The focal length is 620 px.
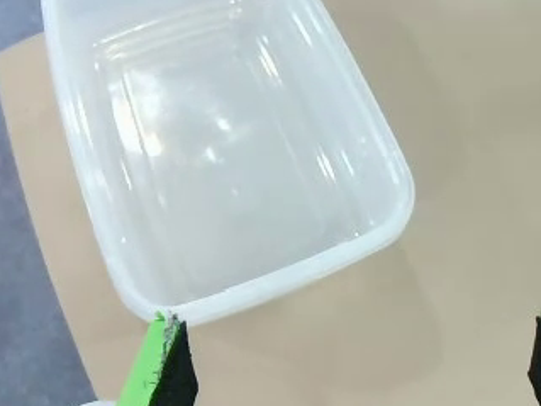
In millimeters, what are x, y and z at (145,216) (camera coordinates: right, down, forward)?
(-105, 12, 506)

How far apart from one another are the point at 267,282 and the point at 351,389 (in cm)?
14.3

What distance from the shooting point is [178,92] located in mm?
552

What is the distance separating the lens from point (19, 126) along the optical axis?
554 millimetres

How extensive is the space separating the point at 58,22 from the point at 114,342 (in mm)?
258

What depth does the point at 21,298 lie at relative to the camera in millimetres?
1382

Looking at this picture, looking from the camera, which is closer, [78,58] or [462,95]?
[78,58]

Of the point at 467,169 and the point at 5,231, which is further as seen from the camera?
the point at 5,231

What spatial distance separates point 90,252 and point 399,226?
0.263 meters

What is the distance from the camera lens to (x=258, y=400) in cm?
45.8

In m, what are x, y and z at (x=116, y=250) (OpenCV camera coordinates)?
(-0.098, 0.030, 0.382)

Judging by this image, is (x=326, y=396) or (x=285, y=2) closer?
(x=326, y=396)

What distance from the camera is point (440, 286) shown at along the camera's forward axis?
49.5cm

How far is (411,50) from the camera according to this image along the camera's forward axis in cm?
58.9

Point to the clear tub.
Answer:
(229,114)

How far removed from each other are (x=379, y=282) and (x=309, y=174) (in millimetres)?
110

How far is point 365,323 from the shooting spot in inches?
18.99

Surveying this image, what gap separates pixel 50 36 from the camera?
45.9 cm
